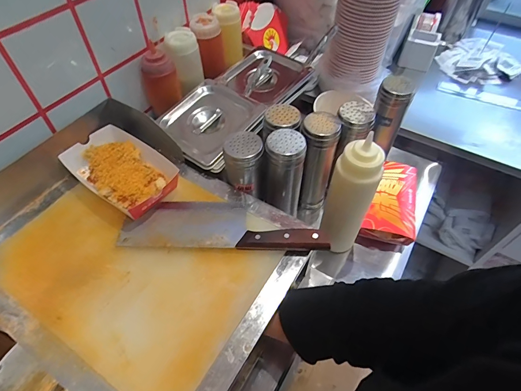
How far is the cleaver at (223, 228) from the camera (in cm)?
48.1
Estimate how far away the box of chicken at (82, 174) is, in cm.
53.1
